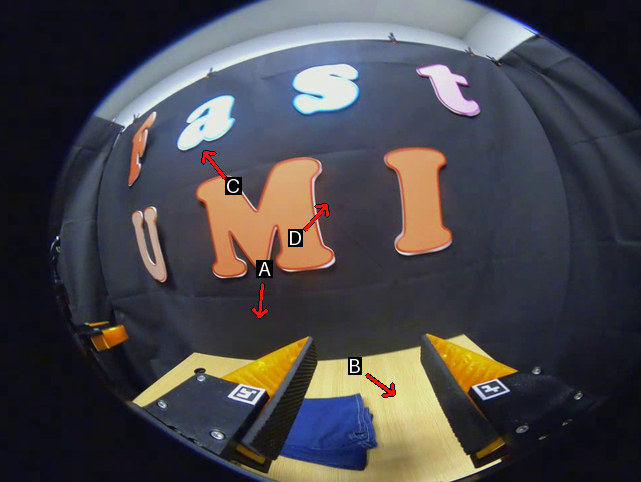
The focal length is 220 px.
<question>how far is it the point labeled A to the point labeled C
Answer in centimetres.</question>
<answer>Around 55.4 cm.</answer>
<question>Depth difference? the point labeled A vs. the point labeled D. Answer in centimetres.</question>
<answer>Around 7.7 cm.</answer>
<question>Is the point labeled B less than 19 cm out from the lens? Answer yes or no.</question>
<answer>No.</answer>
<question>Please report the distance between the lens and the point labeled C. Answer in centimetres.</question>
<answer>Around 50.0 cm.</answer>
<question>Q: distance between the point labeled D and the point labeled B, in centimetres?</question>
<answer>Around 57.1 cm.</answer>
